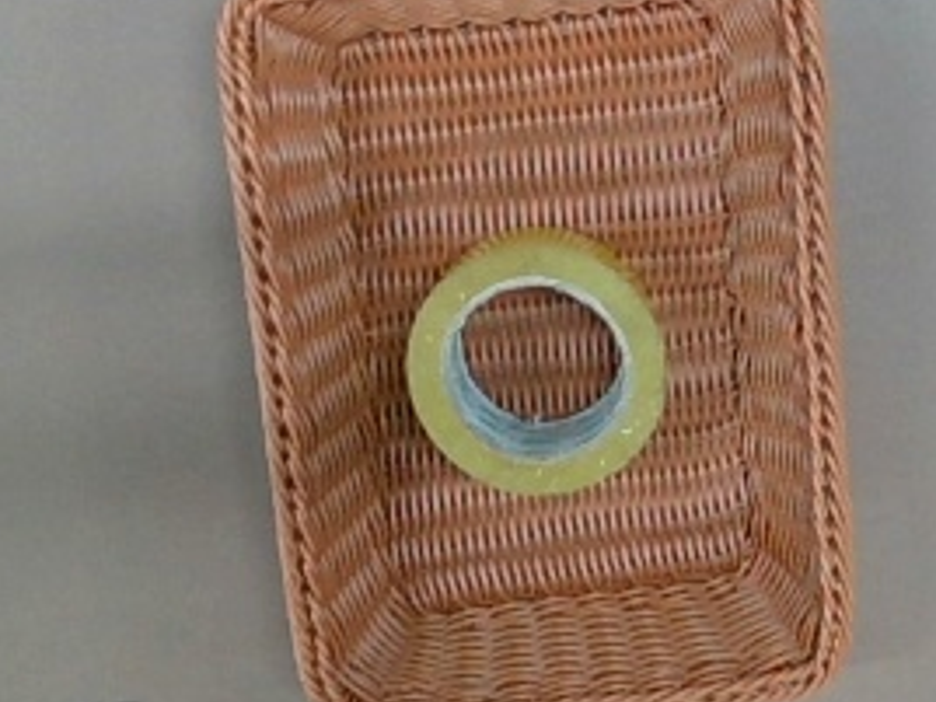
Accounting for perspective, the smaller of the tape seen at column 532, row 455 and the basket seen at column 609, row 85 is the tape.
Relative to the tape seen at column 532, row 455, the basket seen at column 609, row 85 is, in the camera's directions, 34 millimetres right, 165 millimetres up and 4 millimetres forward.
